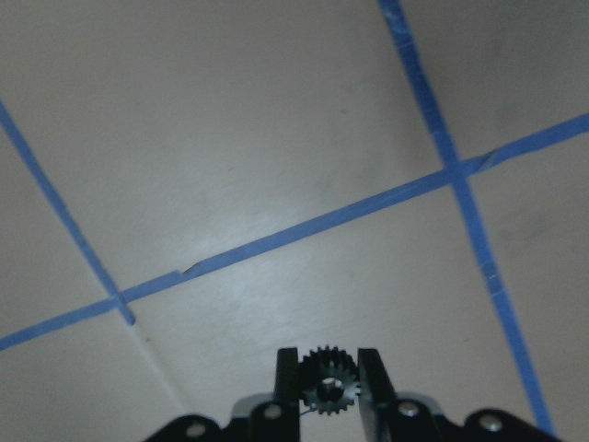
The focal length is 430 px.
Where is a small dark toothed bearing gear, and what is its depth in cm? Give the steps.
Position in the image: (329, 387)
Edges: (325, 346), (333, 411)
Apparent size = √((333 − 325)² + (411 − 346)²) = 65 px
Actual size ≈ 2.3 cm
Depth = focal length × actual size ÷ apparent size = 430 × 2.3 ÷ 65 = 15.2 cm
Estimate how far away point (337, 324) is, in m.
0.295
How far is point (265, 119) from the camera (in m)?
0.254
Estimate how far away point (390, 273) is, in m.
0.277
